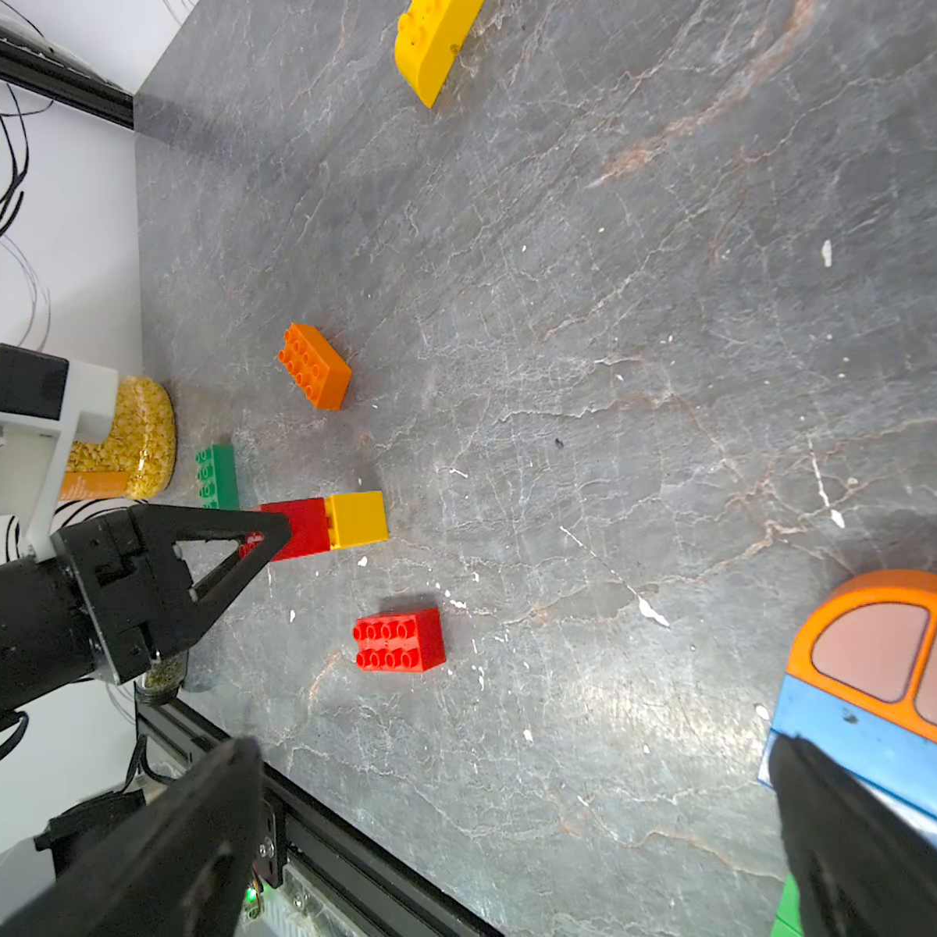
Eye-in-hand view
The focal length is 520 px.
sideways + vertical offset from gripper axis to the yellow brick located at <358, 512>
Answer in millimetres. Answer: left: 107 millimetres; down: 89 millimetres
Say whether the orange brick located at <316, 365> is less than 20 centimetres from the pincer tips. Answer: nope
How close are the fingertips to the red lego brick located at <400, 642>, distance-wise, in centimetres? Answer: roughly 24.3 centimetres
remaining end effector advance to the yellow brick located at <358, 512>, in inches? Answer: roughly 9.1 inches
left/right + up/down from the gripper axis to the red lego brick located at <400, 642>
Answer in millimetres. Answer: left: 74 millimetres; down: 145 millimetres
